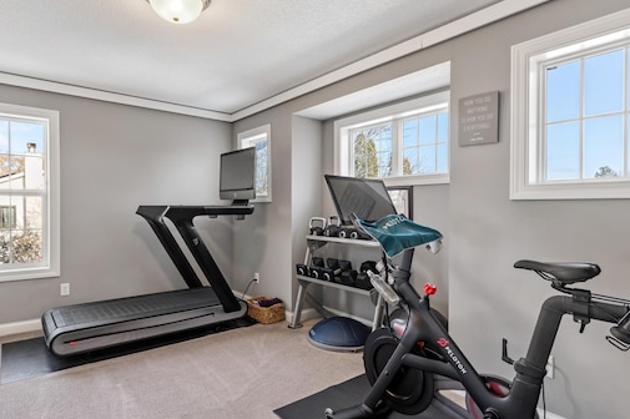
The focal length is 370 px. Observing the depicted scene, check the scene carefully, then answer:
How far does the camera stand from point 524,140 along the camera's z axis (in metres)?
2.40

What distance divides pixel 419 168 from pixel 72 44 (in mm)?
3200

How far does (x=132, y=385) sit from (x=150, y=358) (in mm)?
499

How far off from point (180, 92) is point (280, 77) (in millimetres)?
1273

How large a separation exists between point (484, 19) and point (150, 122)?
3.72m

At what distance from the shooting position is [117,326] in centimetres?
320

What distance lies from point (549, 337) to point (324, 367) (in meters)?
1.78

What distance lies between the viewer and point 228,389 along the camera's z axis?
102 inches

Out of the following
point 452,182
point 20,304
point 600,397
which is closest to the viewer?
point 600,397

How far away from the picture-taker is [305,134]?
4.32 meters

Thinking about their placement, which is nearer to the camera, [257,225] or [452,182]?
[452,182]

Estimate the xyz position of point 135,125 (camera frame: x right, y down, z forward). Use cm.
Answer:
(-220, -103, 434)

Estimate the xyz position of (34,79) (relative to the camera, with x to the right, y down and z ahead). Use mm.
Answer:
(-2897, -1344, 3577)

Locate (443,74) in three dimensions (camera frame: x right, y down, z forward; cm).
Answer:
(100, -107, 301)

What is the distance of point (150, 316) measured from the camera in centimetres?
345

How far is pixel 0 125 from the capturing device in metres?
3.55

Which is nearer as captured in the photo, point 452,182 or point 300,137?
point 452,182

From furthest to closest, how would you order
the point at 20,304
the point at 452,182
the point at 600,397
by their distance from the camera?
the point at 20,304, the point at 452,182, the point at 600,397

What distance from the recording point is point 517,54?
2.43 meters

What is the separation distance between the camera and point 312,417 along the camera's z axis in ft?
7.52

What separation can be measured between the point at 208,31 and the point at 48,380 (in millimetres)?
2921

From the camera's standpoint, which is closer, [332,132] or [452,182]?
[452,182]

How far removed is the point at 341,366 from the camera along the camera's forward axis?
305 centimetres
